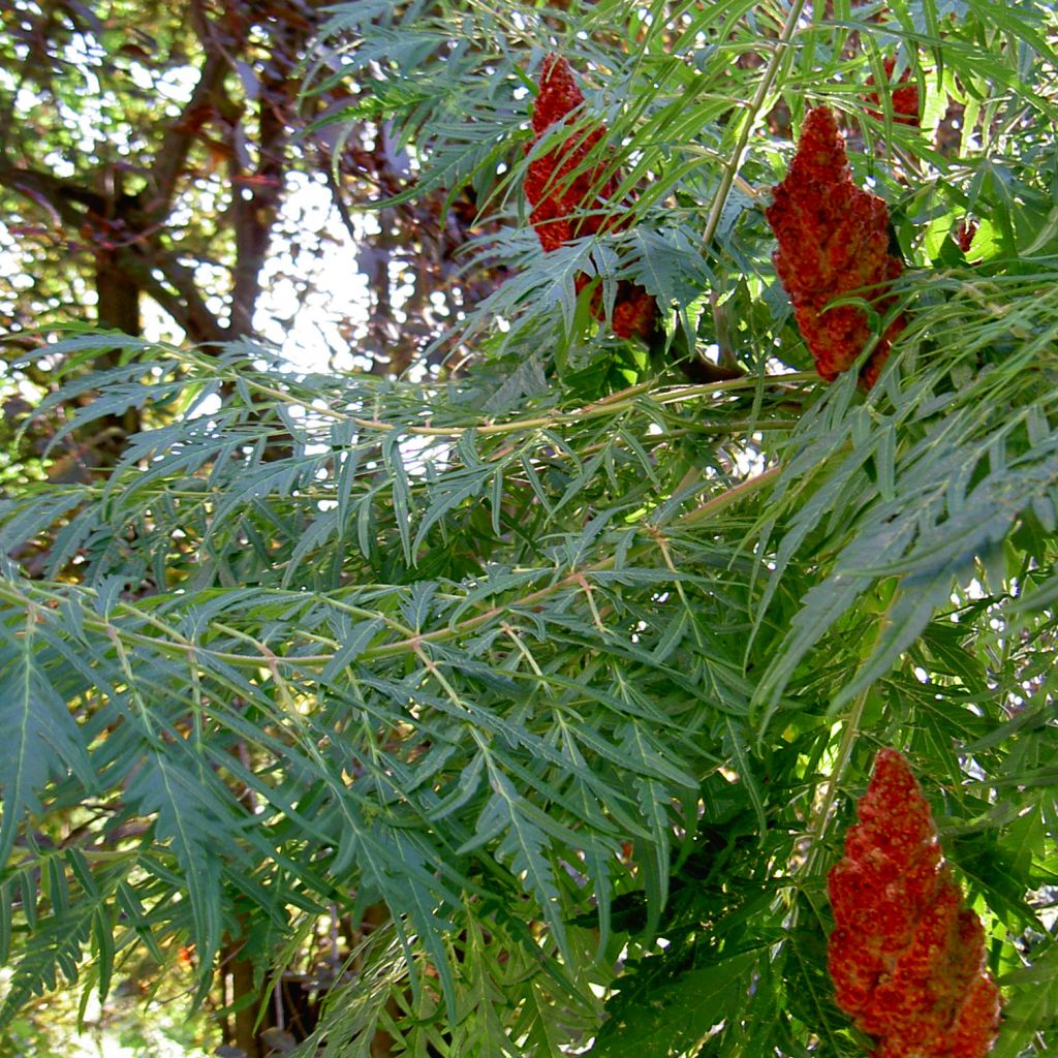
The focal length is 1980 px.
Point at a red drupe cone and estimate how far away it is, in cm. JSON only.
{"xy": [576, 191], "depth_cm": 122.2}
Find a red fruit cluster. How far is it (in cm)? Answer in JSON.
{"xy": [833, 251], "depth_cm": 109.1}
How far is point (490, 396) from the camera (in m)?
1.309
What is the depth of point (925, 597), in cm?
82.1
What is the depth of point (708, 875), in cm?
113.9
